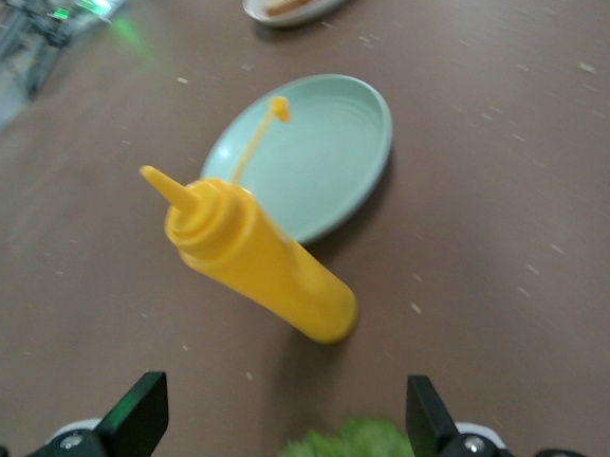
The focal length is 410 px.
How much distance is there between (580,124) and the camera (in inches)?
11.20

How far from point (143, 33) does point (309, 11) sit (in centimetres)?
45.5

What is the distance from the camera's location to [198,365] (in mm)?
340

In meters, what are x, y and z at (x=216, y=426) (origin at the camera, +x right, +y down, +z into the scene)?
(-0.066, 0.148, 0.303)

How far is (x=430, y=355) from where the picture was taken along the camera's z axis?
0.838 feet

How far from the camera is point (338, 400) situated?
270 millimetres

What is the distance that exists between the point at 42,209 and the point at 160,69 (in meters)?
0.287

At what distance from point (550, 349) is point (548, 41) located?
25.8 centimetres

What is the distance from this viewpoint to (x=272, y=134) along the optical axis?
434 millimetres

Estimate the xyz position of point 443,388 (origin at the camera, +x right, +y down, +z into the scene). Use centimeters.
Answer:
(8.4, 9.7, 24.3)

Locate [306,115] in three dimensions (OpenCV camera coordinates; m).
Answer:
(0.001, -0.115, 0.421)

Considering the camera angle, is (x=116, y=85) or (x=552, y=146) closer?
(x=552, y=146)

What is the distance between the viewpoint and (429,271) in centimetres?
28.4

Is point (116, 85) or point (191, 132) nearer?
point (191, 132)

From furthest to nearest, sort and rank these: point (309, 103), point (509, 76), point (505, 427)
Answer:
point (309, 103) > point (509, 76) > point (505, 427)

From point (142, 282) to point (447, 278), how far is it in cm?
30.8

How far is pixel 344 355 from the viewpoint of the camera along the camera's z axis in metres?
0.283

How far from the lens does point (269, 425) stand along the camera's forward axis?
0.284 meters

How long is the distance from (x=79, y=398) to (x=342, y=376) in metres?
0.268

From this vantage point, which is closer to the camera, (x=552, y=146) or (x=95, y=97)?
(x=552, y=146)

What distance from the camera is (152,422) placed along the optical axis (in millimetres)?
137

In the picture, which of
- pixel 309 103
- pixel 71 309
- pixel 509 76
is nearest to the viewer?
pixel 509 76

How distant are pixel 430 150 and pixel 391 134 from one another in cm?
4.4
